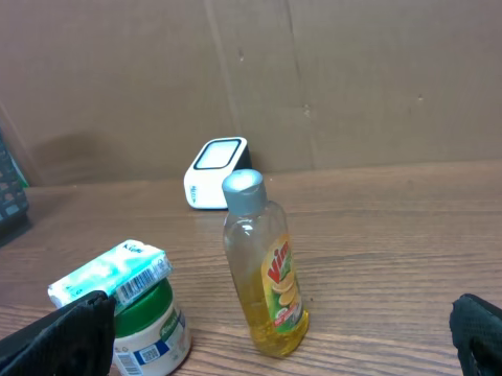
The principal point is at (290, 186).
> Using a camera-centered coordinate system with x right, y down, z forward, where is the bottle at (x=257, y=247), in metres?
-0.025, 0.045, 0.254
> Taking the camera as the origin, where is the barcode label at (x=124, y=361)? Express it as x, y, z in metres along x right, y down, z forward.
-0.137, 0.145, 0.277
